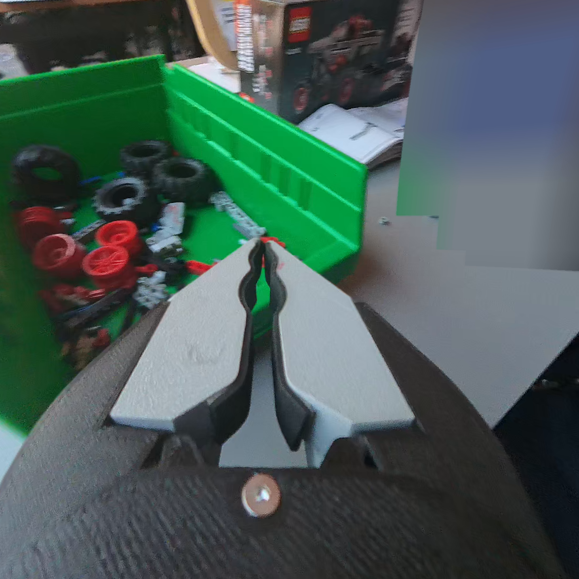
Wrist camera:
1. What's the camera's distance to pixel (x=332, y=407)? (Unit: millimeters)
about 69mm
2. Taking depth into account, what's the distance between pixel (x=53, y=99) and pixel (x=223, y=335)? (Unit: millimeters)
about 336mm
3. Compare the depth of pixel (x=308, y=356) and pixel (x=53, y=99); which is closer to the camera?
pixel (x=308, y=356)
4. Pixel (x=206, y=279) and pixel (x=21, y=49): which of them is farther from the lens?
pixel (x=21, y=49)
5. Depth of pixel (x=223, y=335) from the viewer? (Unit: millimeters)
about 84mm
6. Estimate how far from the lens pixel (x=330, y=442) is. (Unit: millimeters)
about 71mm
7. I'd like to know the distance between pixel (x=332, y=407) and pixel (x=21, y=49). (Unit: millimeters)
about 2266mm
